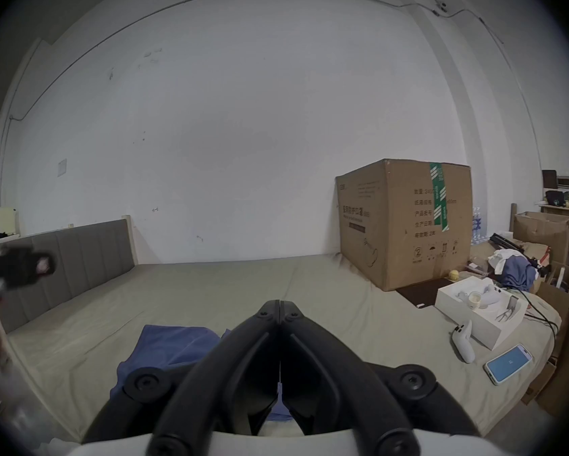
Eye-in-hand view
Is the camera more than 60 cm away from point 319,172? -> yep
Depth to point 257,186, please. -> The camera is 118.3 cm from point 257,186.
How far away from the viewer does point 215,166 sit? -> 115.0 cm from the camera.
